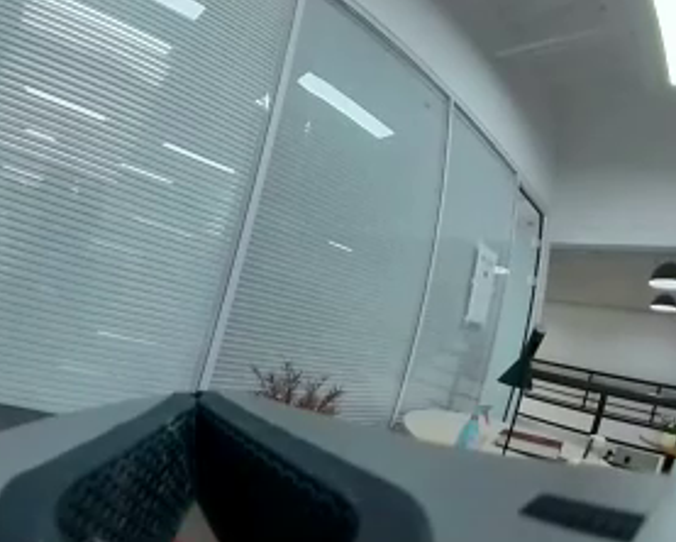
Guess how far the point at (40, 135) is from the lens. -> Its depth is about 62.1 cm.
